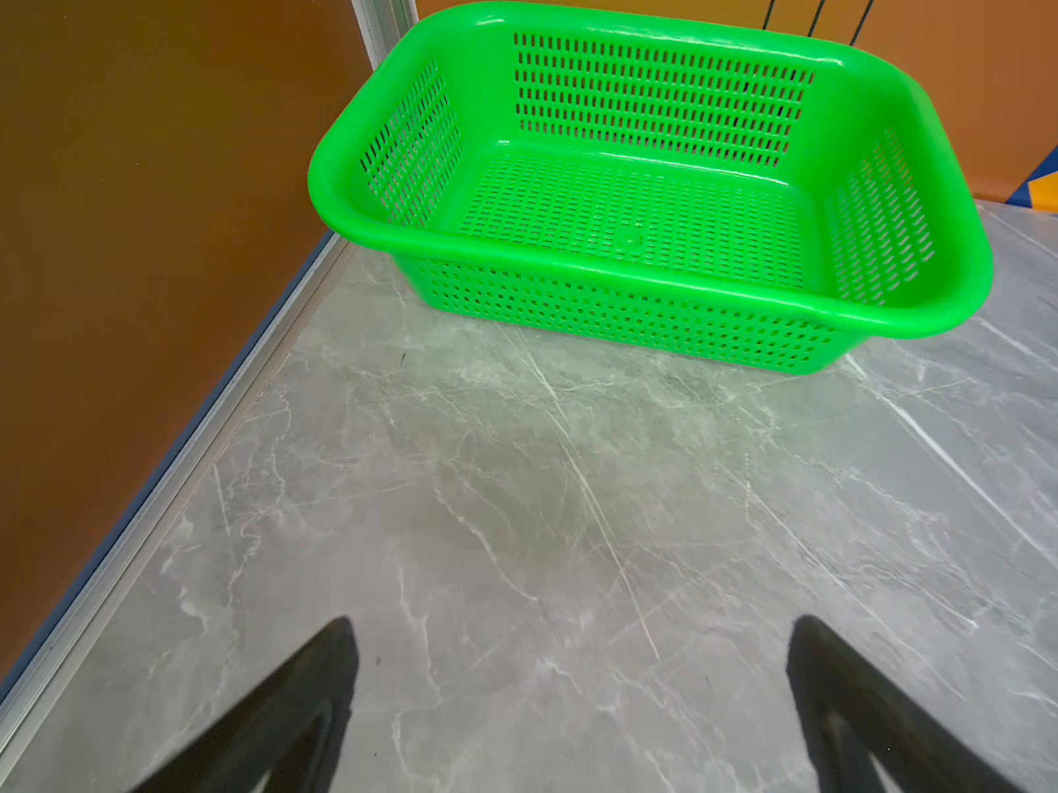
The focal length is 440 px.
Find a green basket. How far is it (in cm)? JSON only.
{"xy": [610, 312], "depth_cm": 26.8}
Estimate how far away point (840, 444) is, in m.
0.28
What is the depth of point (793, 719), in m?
0.21
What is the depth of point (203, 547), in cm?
24.2
